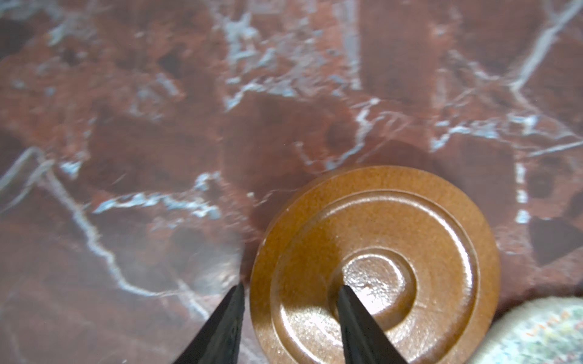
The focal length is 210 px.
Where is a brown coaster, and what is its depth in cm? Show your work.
Position in the image: (383, 230)
Edge pixels: (254, 264), (499, 264)
Size in the image = 499 − 254 = 245 px
True size ≈ 10.3 cm
Depth = focal length × true size / size in the image = 210 × 10.3 / 245 = 8.8 cm
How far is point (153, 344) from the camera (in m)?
0.104
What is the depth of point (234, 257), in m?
0.096
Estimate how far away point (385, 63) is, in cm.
8.3
